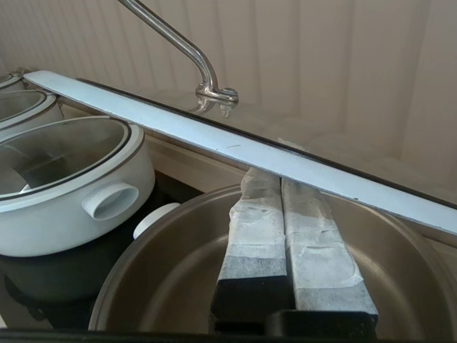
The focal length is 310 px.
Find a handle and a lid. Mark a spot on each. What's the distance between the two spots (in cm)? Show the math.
Handle: pixel (113, 196), depth ≈ 49.3 cm
Lid: pixel (60, 149), depth ≈ 64.4 cm
Gap across the image ≈ 20.2 cm
Depth gap = 64.4 - 49.3 = 15.1 cm
Distance = √(gap across the image² + depth gap²) = √(20.2² + 15.1²) = 25.2 cm
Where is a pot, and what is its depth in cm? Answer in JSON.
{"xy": [67, 184], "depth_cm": 46.0}
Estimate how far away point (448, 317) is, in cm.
24.6
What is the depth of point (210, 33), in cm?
50.6
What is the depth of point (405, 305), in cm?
33.0
